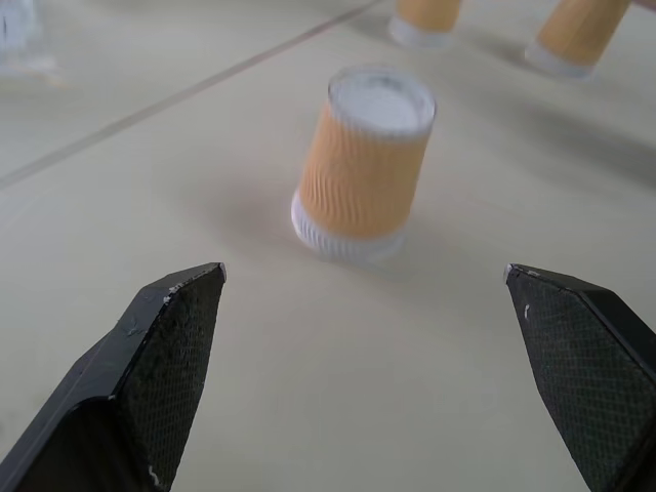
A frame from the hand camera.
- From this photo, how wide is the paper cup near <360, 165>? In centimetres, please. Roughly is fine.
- approx. 6 centimetres
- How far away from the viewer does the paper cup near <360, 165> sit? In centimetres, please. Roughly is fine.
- approx. 20 centimetres
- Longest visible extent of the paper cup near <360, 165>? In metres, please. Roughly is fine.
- approx. 0.11 metres
